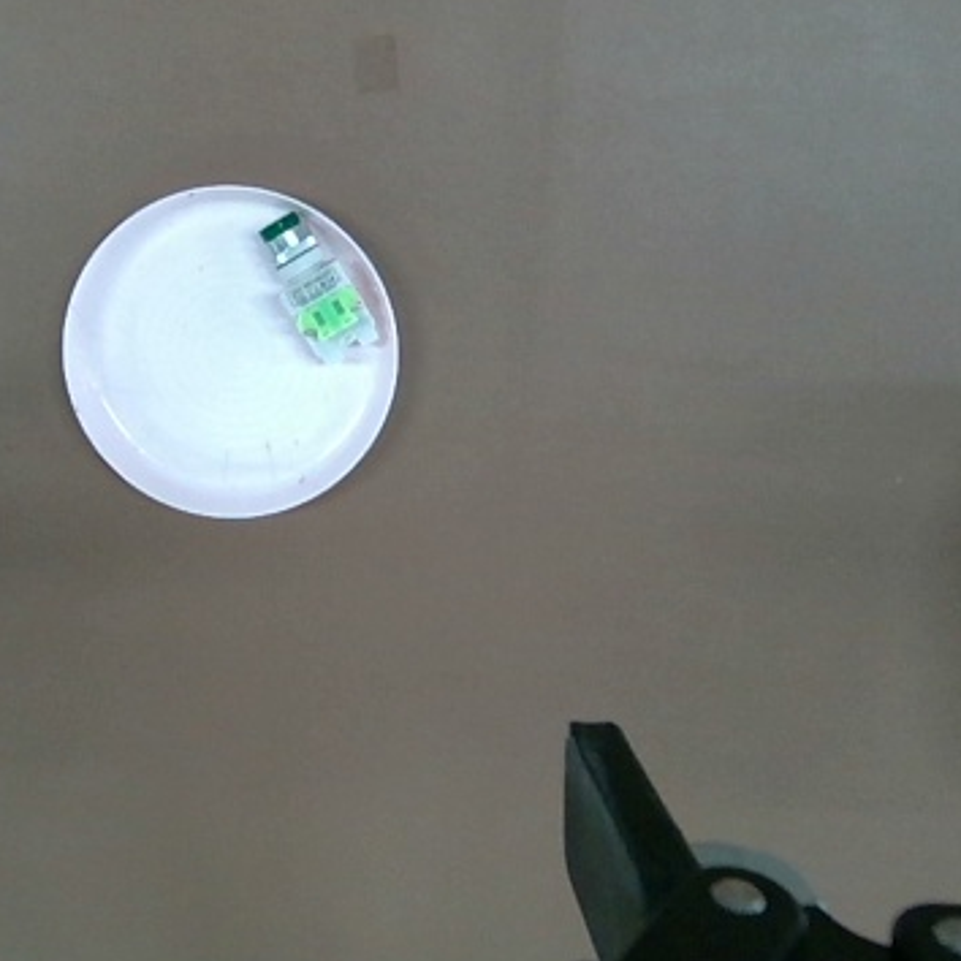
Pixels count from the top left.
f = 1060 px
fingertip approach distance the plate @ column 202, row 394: 0.435 m
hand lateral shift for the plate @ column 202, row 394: left by 0.062 m
